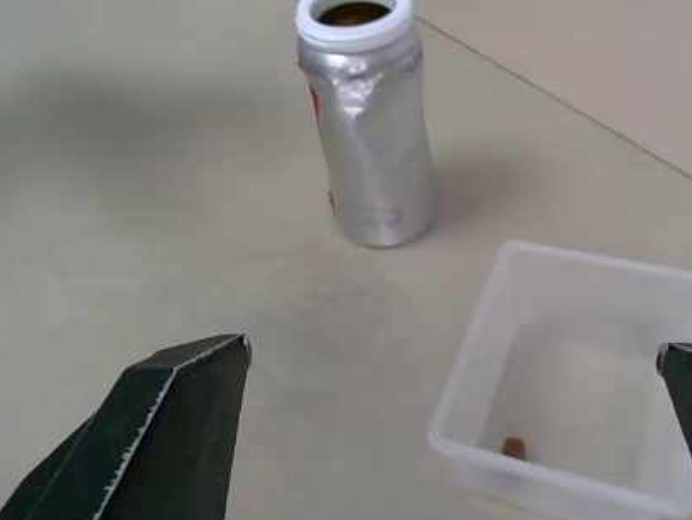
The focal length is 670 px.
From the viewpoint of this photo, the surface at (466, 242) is 33.4 cm away.
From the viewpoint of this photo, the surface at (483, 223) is 34.1 cm away.
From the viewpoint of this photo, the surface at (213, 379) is 8.7 cm away.
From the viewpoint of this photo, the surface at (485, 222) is 34.0 cm away.
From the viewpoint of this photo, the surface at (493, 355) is 27.7 cm away.
